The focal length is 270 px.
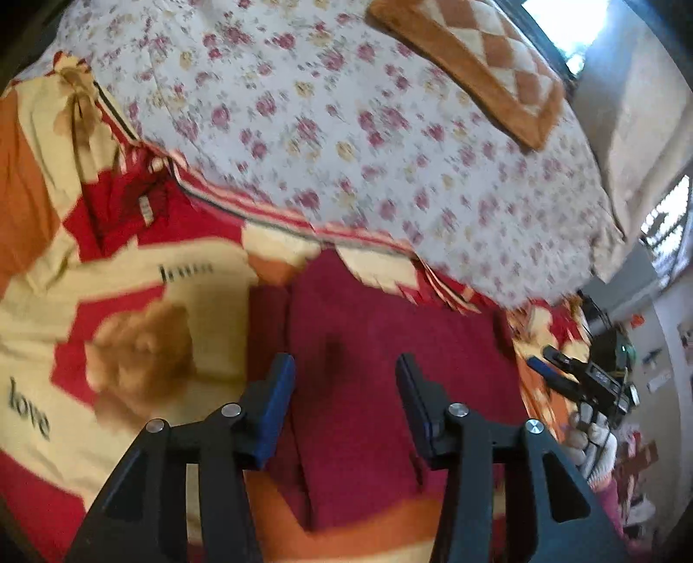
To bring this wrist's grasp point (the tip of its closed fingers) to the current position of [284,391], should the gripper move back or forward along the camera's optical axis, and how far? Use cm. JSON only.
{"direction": "back", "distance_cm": 3.1}

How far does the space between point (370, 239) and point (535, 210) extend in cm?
41.8

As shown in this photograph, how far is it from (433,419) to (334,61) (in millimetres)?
386

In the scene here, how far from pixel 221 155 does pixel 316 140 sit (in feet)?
0.389

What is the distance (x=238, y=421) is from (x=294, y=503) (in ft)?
0.435

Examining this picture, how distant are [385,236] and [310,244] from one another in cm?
11.6

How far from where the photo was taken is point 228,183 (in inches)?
11.20

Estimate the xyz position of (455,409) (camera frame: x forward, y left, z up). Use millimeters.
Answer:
(73, -35, -38)

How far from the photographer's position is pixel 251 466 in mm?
63

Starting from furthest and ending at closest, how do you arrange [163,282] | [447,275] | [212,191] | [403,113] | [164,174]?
[447,275]
[403,113]
[212,191]
[164,174]
[163,282]

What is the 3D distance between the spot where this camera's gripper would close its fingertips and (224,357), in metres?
0.115

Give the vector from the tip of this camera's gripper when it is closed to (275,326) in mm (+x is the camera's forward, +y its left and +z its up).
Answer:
(71, 55, 7)

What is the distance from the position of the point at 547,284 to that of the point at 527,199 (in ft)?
0.936

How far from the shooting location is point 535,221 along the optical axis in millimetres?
491

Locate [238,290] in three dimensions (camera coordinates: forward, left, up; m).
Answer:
(0.238, 0.103, 0.000)

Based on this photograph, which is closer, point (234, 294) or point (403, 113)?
point (234, 294)

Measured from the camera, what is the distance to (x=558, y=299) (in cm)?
65.0

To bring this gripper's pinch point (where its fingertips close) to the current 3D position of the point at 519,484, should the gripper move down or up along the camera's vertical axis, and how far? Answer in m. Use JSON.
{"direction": "down", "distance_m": 0.019}

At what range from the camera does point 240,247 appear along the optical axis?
26.7 cm

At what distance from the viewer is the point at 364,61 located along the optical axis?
25.6 centimetres

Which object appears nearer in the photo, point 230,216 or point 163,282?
point 163,282

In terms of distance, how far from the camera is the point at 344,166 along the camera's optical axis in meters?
0.319

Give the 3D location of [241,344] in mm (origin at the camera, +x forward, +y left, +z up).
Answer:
(207, 88, -45)

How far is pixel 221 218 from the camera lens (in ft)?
0.907

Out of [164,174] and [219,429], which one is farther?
[164,174]

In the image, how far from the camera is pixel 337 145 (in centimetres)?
30.4

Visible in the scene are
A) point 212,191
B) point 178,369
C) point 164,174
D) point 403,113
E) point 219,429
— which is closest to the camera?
point 219,429
